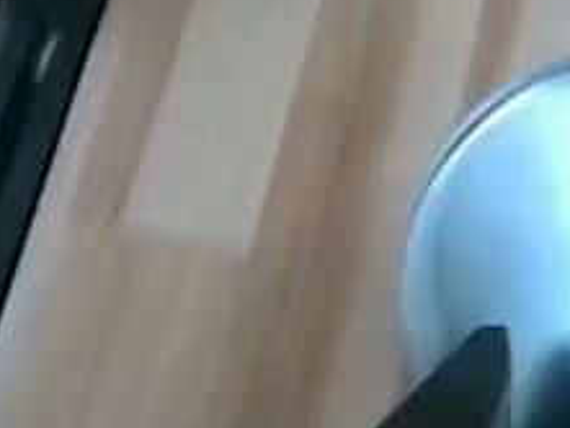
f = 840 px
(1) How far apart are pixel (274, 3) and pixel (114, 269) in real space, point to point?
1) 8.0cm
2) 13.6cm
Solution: 1
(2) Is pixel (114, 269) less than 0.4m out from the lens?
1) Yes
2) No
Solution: 1
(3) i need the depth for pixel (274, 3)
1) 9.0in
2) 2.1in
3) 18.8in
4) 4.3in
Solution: 1
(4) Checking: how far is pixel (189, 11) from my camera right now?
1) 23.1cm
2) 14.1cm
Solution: 1
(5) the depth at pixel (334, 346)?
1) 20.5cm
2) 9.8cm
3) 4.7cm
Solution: 1
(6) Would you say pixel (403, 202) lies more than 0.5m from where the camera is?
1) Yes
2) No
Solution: 2
